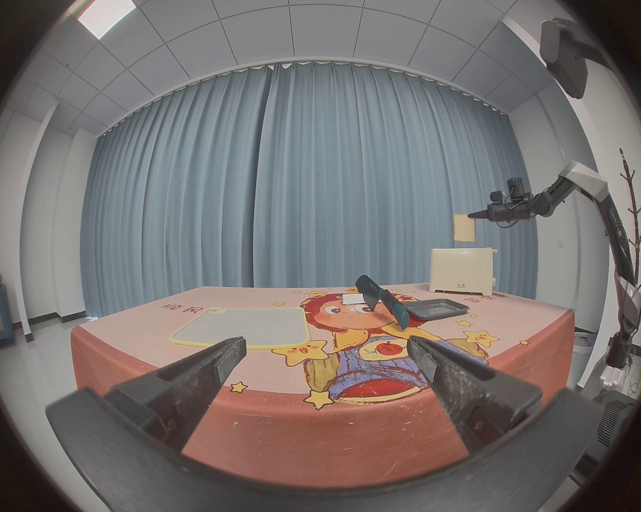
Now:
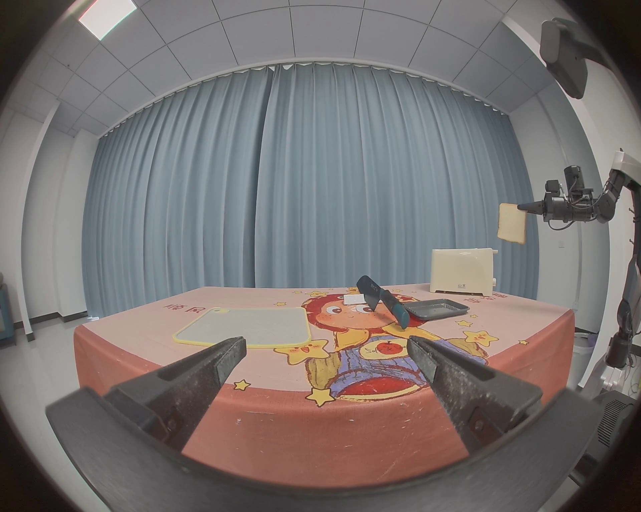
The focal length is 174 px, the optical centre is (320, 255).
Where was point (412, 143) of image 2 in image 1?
[412, 142]
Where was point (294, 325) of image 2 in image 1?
[292, 325]
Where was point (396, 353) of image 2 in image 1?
[395, 353]
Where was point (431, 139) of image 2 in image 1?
[430, 138]
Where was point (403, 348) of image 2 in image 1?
[403, 349]
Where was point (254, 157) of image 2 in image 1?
[252, 156]
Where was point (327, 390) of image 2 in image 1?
[325, 392]
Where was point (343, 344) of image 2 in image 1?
[342, 344]
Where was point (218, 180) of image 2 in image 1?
[217, 179]
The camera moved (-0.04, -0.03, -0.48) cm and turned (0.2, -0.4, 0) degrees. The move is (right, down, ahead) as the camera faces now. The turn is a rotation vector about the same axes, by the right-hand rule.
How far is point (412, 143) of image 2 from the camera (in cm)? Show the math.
In image 1: (412, 142)
Lens distortion: too large to triangulate
Depth by eye ≈ 120.2 cm
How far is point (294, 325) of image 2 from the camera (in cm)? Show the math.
In image 1: (292, 325)
Lens distortion: small
Without the rotation = (292, 325) rotated by (-0.2, 0.4, 0) degrees = (293, 326)
Shift in x = 293 − 294 = -1 px, too small to triangulate
Depth by eye ≈ 33.7 cm
